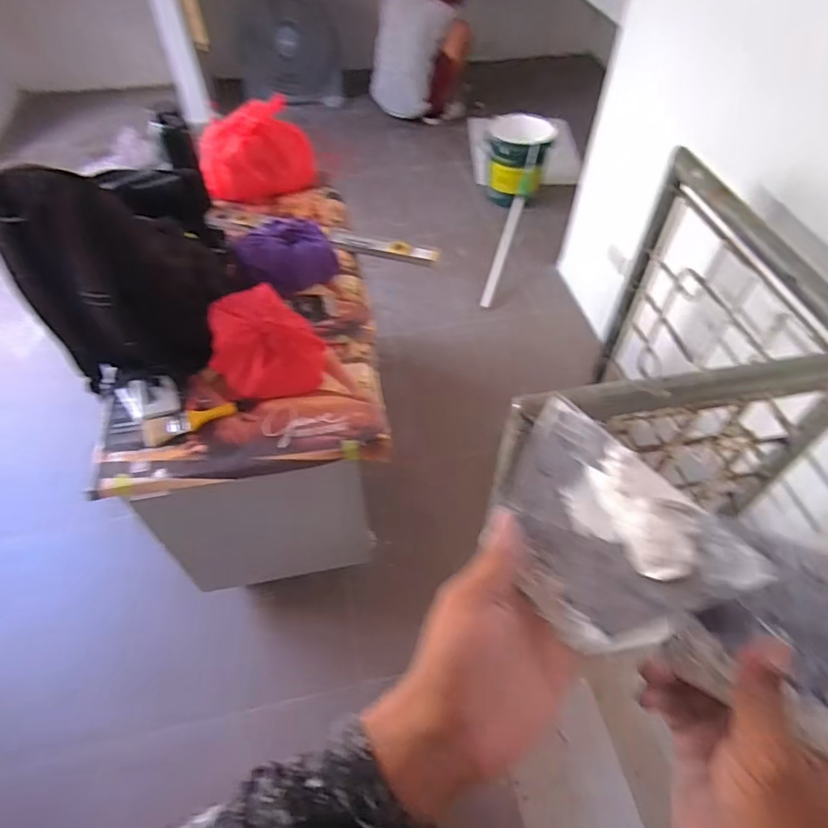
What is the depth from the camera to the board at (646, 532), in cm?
30.5
